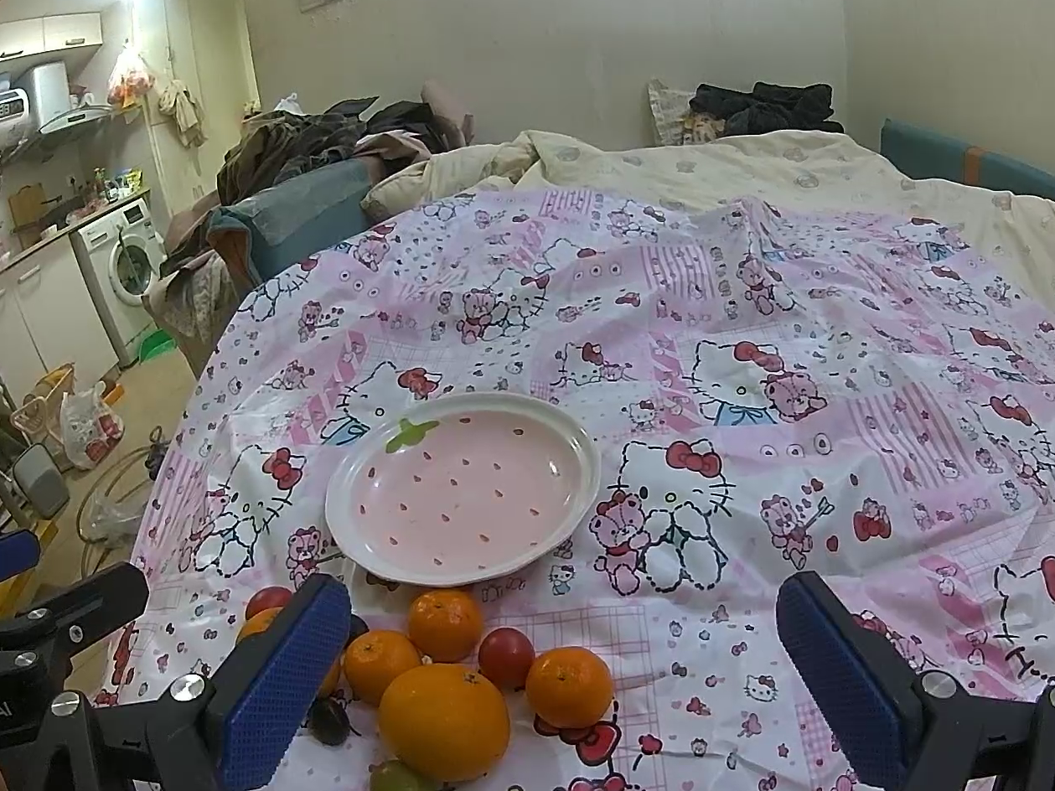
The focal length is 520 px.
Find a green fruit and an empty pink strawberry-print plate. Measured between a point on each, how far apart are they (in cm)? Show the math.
Green fruit: pixel (403, 789), depth ≈ 18.6 cm
Empty pink strawberry-print plate: pixel (464, 498), depth ≈ 37.6 cm
Difference across the image ≈ 11.3 cm
Depth difference = 37.6 - 18.6 = 19.0 cm
Straight-line distance = sqrt(difference across the image^2 + depth difference^2) = sqrt(11.3^2 + 19.0^2) = 22.1 cm
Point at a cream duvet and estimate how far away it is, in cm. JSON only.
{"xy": [753, 168], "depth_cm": 109.7}
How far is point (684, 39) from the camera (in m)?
1.296
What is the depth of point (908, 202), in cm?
82.2
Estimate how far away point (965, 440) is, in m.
0.315
